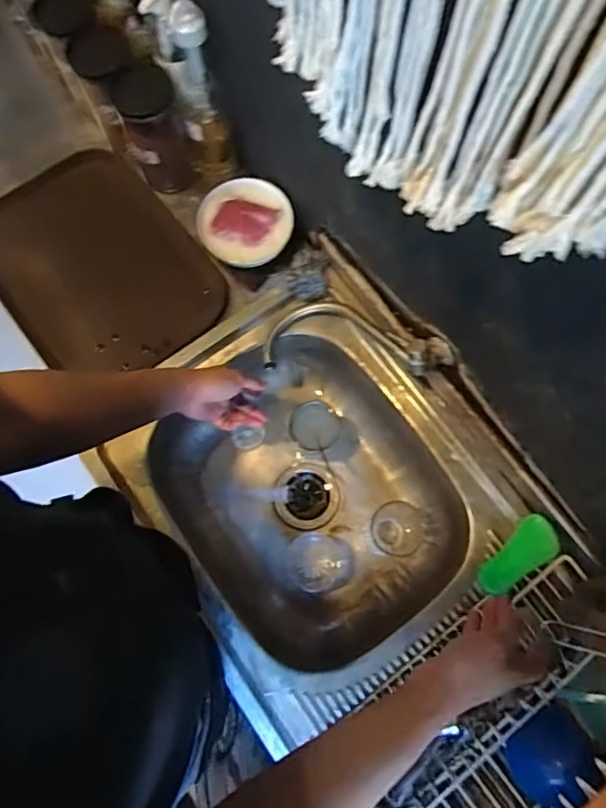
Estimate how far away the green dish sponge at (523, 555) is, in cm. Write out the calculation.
Endpoints: (476, 585), (554, 528)
Physical size ≈ 13.0 cm
Apparent size = sqrt((554 - 476)^2 + (585 - 528)^2) = 97 px
Focal length ≈ 550 px
Depth = focal length * physical size / apparent size = 550 * 13.0 / 97 = 73.7 cm
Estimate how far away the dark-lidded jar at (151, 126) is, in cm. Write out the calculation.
Endpoints: (132, 62), (177, 193)
Physical size ≈ 21.7 cm
Apparent size = sqrt((177 - 132)^2 + (193 - 62)^2) = 139 px
Depth = focal length * physical size / apparent size = 550 * 21.7 / 139 = 85.9 cm
